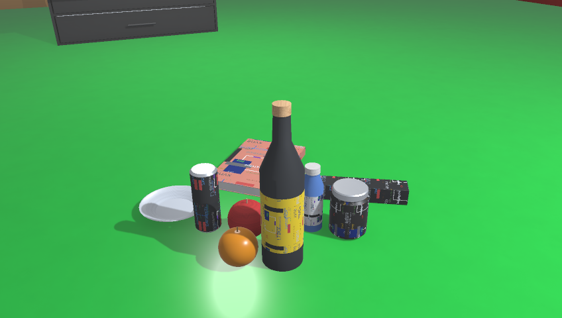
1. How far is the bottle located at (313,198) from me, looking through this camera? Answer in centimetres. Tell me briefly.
86.5cm from the camera.
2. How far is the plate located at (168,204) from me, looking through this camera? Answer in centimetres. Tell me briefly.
98.9cm from the camera.
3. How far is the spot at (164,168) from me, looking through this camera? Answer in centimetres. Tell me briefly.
114.8cm from the camera.
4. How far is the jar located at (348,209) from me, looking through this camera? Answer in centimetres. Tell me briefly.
84.0cm from the camera.
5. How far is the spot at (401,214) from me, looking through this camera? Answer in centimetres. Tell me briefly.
95.3cm from the camera.
